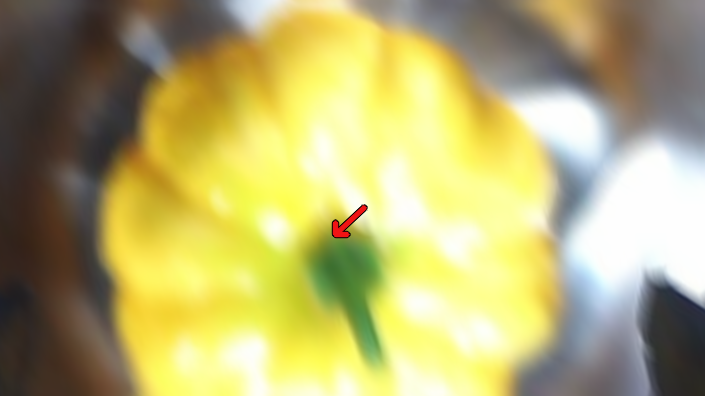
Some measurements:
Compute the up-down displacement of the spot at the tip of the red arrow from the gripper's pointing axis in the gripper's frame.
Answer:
Up by 0.3cm
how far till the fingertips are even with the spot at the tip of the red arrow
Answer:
1.5cm
